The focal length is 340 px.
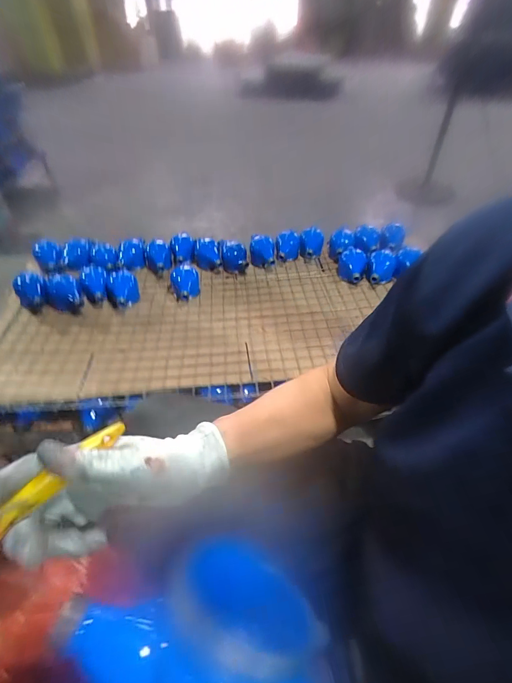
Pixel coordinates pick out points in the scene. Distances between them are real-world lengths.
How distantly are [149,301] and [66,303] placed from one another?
213 millimetres

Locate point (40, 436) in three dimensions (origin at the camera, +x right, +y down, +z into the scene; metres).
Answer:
(-0.492, 0.217, 0.784)

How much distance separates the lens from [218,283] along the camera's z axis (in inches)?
41.36

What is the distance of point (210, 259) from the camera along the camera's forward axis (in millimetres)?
1086

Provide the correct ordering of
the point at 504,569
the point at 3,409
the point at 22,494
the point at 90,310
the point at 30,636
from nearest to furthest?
1. the point at 504,569
2. the point at 22,494
3. the point at 30,636
4. the point at 3,409
5. the point at 90,310

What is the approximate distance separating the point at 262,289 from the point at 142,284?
36.1cm

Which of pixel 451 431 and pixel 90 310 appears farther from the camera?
pixel 90 310

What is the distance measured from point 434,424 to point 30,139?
87.98 inches

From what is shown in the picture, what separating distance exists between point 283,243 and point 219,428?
82.6 cm

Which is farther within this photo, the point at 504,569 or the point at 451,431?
the point at 451,431

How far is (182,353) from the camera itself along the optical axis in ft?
2.790

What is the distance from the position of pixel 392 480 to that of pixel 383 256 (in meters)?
0.824

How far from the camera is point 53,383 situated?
0.770 metres

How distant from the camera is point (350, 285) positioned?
3.348ft

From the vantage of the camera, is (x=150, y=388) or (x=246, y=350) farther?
(x=246, y=350)

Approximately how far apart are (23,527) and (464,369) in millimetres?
314

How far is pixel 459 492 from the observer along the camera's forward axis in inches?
8.68

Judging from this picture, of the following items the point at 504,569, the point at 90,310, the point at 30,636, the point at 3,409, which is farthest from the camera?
the point at 90,310

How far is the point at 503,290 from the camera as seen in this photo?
0.209 metres

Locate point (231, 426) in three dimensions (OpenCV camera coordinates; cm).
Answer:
(-2.4, 8.5, 34.2)

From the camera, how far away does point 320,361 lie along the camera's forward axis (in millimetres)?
818

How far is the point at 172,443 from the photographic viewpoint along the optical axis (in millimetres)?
305

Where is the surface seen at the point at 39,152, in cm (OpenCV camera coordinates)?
(-114.4, -99.5, 181.2)
